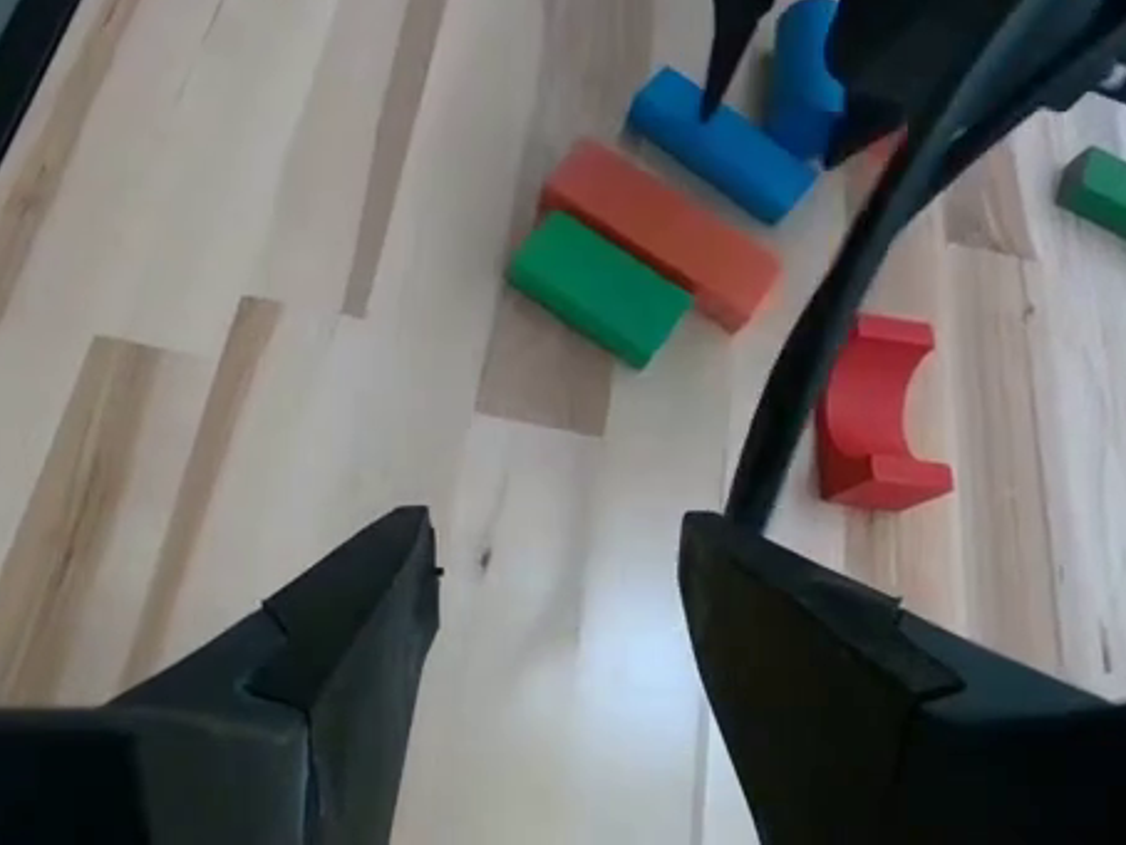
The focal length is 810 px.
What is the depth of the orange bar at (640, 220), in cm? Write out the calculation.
True size ≈ 8.9 cm
Opposite edges: (559, 168), (765, 301)
Apparent size = √((765 - 559)² + (301 - 168)²) = 245 px
Depth = focal length · true size / apparent size = 810 · 8.9 / 245 = 29.4 cm
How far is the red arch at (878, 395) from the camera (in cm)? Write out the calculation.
True size ≈ 6.6 cm
Opposite edges: (873, 314), (887, 510)
Apparent size = √((887 - 873)² + (510 - 314)²) = 196 px
Depth = focal length · true size / apparent size = 810 · 6.6 / 196 = 27.3 cm
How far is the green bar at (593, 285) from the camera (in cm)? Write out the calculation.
True size ≈ 6.0 cm
Opposite edges: (525, 240), (668, 335)
Apparent size = √((668 - 525)² + (335 - 240)²) = 172 px
Depth = focal length · true size / apparent size = 810 · 6.0 / 172 = 28.3 cm
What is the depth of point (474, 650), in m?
0.247
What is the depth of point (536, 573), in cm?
25.8
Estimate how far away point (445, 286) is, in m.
0.291
